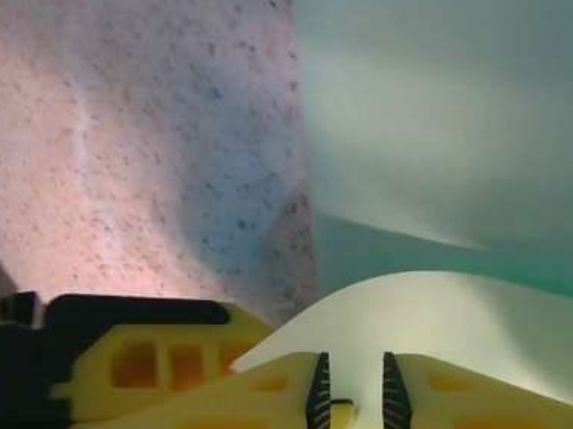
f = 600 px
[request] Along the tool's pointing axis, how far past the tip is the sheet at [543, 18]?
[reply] ~24 mm
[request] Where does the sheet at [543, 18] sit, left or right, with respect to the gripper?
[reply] Right
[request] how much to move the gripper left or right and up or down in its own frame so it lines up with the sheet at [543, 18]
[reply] Right: 29 mm and up: 51 mm
